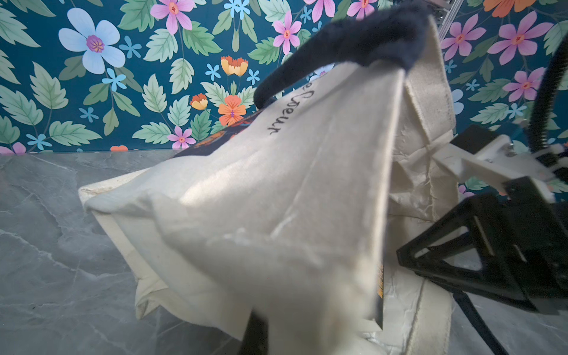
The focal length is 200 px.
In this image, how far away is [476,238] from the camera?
14.2cm

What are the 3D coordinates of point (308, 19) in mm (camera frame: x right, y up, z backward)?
(76, 339, -450)

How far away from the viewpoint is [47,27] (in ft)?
1.031

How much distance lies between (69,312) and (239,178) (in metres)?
0.248

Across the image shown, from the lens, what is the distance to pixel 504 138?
15.6 cm

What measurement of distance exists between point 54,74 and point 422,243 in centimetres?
59.0

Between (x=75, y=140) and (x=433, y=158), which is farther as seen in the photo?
(x=75, y=140)

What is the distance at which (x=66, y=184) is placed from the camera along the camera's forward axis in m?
0.317

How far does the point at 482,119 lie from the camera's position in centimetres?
52.4

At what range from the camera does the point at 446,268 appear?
16.0 centimetres

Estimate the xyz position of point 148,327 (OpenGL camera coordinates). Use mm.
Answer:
(-124, -137, -194)

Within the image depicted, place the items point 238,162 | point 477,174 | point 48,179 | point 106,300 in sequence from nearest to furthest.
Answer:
point 238,162 → point 477,174 → point 106,300 → point 48,179

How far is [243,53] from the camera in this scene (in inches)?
17.25

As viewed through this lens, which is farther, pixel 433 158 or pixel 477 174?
pixel 433 158

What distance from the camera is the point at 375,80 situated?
6.5cm

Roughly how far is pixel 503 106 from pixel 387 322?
0.626 meters

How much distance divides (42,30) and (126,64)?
109mm

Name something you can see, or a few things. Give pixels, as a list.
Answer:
- cream canvas [277, 200]
